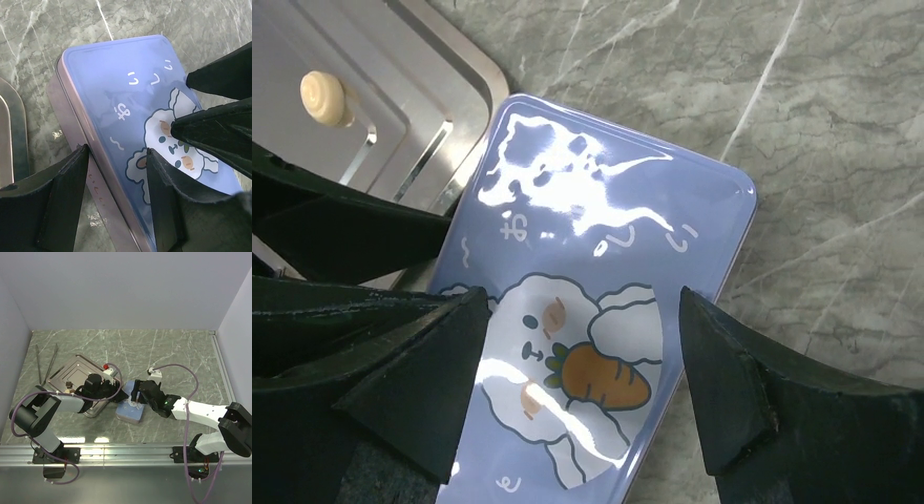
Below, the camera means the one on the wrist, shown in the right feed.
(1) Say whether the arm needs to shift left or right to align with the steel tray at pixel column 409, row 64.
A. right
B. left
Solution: B. left
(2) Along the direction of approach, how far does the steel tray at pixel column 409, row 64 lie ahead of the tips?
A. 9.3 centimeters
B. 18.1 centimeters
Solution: B. 18.1 centimeters
